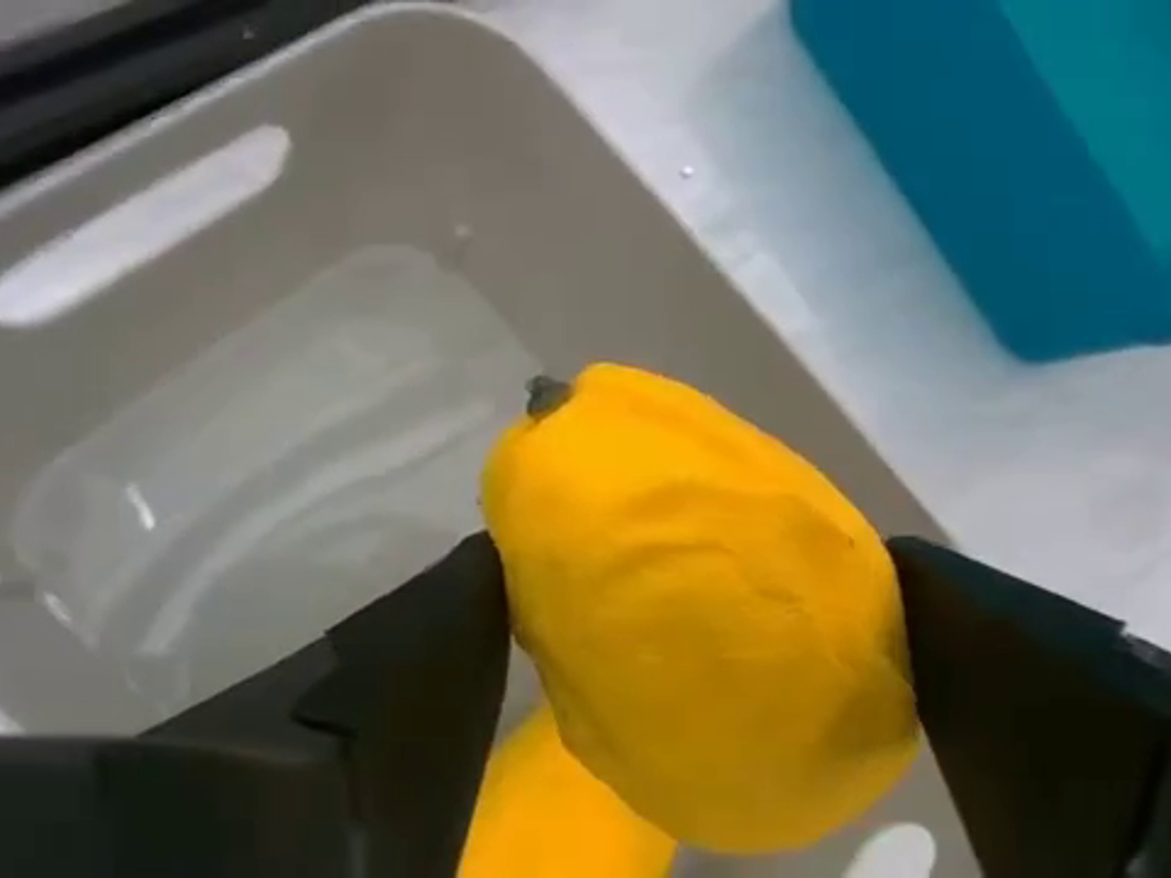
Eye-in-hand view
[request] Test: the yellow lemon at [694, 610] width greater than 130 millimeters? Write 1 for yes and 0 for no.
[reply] 0
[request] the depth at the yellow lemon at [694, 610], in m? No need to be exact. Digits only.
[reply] 0.09
